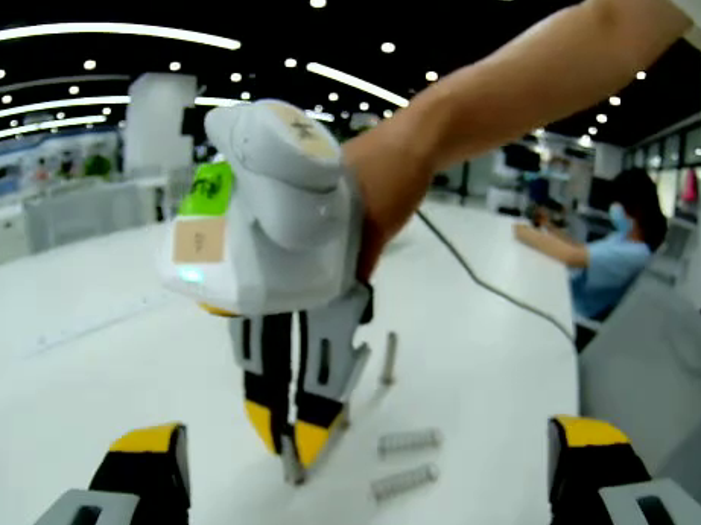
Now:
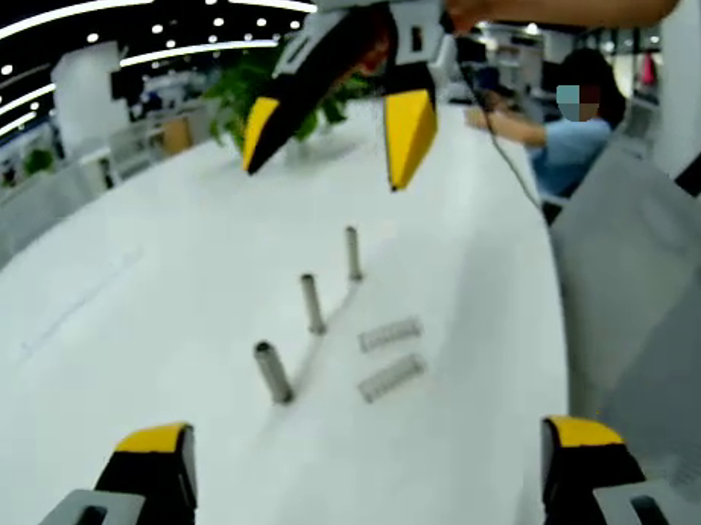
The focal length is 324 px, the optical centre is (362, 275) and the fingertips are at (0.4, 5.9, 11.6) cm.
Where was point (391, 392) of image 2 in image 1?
[401, 496]
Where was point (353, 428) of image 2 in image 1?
out of view
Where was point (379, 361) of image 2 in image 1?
[395, 465]
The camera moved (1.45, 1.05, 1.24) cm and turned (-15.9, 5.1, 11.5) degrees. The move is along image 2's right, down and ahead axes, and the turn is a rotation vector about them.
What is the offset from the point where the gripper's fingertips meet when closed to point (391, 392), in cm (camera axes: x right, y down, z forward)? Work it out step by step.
Same point in image 1: (401, 496)
Lens distortion: too large to triangulate
Depth ≈ 22.4 cm
Right of the camera ≈ 2.1 cm
Down from the camera ≈ 8.5 cm
Offset = (right, down, depth) - fingertips = (2.1, 8.5, 22.4) - (0.4, 5.9, 11.6) = (1.7, 2.6, 10.8) cm
Would the fingertips close on that exact spot? no
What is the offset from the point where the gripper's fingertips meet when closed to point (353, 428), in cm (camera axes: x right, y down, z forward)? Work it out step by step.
Same point in image 1: out of view, so can't triangulate
Depth ≈ 20.2 cm
Right of the camera ≈ -0.6 cm
Down from the camera ≈ 10.4 cm
Offset = (right, down, depth) - fingertips = (-0.6, 10.4, 20.2) - (0.4, 5.9, 11.6) = (-1.0, 4.5, 8.6) cm
Would the fingertips close on that exact spot? no
